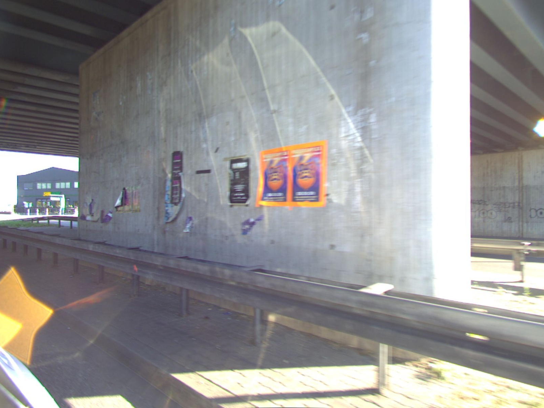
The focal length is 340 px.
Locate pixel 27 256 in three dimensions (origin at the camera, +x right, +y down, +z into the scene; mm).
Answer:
(-6935, 1451, 9975)

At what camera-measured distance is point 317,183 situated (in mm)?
3541

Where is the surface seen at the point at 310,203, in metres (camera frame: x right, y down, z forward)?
(0.41, -0.01, 3.57)

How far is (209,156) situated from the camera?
15.7 feet

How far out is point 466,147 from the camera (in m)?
2.93

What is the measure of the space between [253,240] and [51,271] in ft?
19.1

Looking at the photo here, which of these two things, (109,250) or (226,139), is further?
(109,250)

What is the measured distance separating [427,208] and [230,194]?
8.12 ft

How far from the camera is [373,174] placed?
3.10 meters

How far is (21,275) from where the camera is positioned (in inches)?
284

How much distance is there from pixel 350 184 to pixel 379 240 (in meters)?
0.59

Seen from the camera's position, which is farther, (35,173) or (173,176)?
(35,173)

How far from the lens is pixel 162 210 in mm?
5735

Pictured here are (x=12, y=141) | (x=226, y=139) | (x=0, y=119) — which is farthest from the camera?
(x=12, y=141)

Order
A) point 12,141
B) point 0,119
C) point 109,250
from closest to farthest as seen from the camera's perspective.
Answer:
1. point 109,250
2. point 0,119
3. point 12,141

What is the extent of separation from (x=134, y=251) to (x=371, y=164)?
15.6 feet

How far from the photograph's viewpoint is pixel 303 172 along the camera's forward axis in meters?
3.67

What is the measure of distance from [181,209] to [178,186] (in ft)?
1.34

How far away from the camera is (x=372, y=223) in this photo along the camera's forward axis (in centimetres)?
311

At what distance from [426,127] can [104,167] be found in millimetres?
6496

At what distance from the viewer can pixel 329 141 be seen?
3407 mm

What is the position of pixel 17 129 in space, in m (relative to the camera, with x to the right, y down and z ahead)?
(-11.64, -3.33, 16.10)

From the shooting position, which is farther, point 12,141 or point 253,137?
point 12,141
